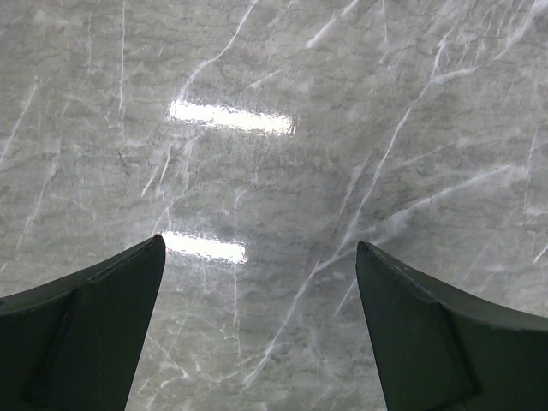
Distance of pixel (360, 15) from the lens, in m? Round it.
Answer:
About 0.21 meters
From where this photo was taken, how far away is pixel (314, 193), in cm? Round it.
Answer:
About 23 centimeters
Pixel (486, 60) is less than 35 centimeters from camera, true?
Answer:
Yes
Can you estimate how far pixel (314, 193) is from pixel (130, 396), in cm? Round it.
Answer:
About 21 centimeters
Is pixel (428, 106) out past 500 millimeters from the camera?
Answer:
No
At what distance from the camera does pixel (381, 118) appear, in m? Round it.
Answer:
About 0.22 meters
